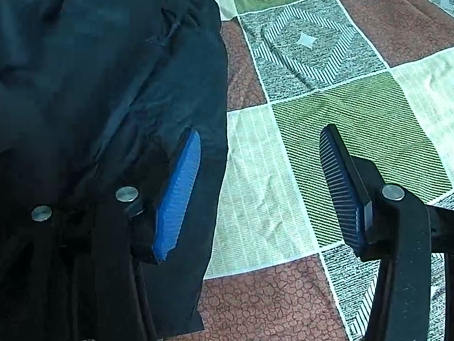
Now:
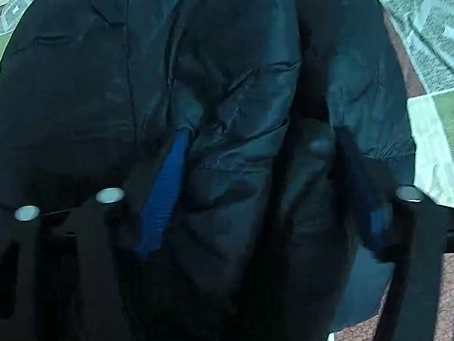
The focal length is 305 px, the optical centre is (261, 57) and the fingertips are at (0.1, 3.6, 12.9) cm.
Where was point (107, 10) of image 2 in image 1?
out of view
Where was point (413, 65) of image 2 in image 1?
[258, 75]
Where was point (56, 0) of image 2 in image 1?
out of view
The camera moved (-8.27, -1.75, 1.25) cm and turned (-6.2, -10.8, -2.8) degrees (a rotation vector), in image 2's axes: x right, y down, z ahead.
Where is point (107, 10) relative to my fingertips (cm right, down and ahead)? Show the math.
In image 1: out of view, so can't triangulate
Depth ≈ 15.4 cm
Right of the camera ≈ -8.6 cm
Down from the camera ≈ -2.6 cm
Offset = (right, down, depth) - fingertips = (-8.6, -2.6, 15.4) - (0.1, 3.6, 12.9) = (-8.7, -6.2, 2.5) cm
Between the fingers? no
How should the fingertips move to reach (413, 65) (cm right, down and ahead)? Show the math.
In image 1: (258, 75)
Lens distortion: too large to triangulate
Depth ≈ 23.0 cm
Right of the camera ≈ 12.5 cm
Down from the camera ≈ 0.6 cm
Offset = (right, down, depth) - fingertips = (12.5, 0.6, 23.0) - (0.1, 3.6, 12.9) = (12.4, -3.0, 10.1) cm
Between the fingers? no
